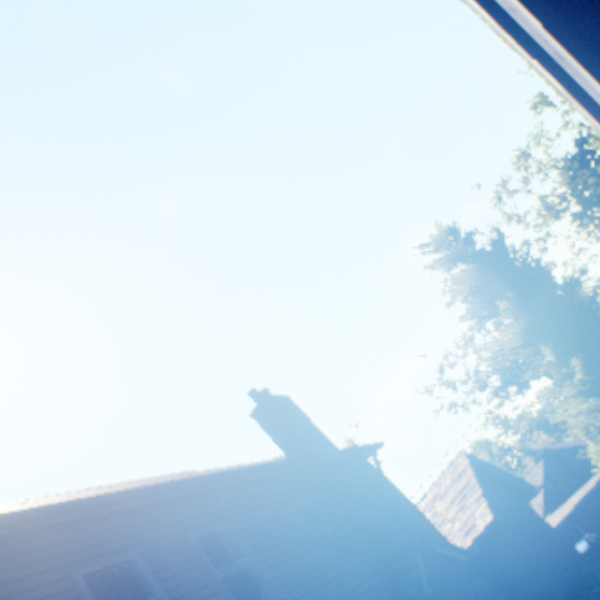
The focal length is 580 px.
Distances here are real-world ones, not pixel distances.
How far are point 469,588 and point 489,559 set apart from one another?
4.53 metres

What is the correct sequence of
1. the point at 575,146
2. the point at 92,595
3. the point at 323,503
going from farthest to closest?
the point at 575,146 → the point at 323,503 → the point at 92,595

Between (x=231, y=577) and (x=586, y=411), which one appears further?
(x=586, y=411)

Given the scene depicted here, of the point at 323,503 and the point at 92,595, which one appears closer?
the point at 92,595

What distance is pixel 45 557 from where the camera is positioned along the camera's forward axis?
7.55 m

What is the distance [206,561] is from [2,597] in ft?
9.54

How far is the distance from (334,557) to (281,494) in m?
1.65

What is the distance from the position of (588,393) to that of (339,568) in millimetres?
13520

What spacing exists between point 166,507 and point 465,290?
16.6 metres

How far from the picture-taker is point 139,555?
829 centimetres

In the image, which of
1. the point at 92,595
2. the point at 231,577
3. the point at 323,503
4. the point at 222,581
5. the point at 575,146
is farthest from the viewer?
the point at 575,146

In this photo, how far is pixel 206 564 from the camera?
29.0 ft

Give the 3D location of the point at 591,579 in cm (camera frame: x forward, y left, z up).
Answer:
(1532, -842, -805)

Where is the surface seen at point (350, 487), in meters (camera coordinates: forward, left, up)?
(12.16, -1.14, -4.07)

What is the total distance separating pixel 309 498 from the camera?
12.0m

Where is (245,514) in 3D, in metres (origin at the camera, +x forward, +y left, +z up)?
(10.46, 0.93, -3.94)

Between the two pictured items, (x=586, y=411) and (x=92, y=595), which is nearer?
(x=92, y=595)

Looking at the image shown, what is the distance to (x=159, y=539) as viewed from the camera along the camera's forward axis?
29.0 feet

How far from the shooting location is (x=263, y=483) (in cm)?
1162

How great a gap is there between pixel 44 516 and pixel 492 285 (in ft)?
59.9

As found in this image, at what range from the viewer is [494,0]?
3222 mm

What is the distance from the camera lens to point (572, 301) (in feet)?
63.6

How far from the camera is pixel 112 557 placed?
8.02 meters
